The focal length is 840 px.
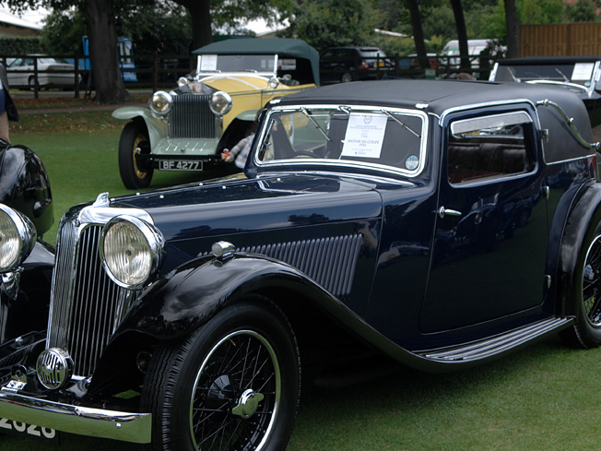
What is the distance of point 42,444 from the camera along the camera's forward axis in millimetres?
3740

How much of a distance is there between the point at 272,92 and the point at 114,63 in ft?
40.4

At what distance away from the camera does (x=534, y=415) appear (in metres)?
3.99

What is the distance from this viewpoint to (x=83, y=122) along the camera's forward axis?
19.1 meters

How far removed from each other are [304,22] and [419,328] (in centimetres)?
2951

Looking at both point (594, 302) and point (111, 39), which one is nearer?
point (594, 302)

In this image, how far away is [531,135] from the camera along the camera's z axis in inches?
186

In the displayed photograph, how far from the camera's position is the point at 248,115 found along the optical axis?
10.3 metres

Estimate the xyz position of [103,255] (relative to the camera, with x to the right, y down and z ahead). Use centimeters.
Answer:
(-73, 11, 310)

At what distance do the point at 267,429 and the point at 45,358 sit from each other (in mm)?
900

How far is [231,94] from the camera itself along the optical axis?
11128mm

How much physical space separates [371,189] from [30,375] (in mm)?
1758

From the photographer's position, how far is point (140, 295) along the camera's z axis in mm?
3097

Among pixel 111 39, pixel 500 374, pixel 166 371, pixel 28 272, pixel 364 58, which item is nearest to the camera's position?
pixel 166 371

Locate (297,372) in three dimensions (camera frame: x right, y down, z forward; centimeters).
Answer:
(-1, 59, 335)

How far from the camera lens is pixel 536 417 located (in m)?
3.96

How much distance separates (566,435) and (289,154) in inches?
79.2

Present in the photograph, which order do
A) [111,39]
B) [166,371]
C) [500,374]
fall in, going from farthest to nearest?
[111,39], [500,374], [166,371]

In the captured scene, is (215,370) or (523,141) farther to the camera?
(523,141)

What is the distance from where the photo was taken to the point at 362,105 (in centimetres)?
444

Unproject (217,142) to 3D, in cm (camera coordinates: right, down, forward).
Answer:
(-105, -104, 1049)

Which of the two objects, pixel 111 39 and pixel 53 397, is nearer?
pixel 53 397

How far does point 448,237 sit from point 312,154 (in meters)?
0.89
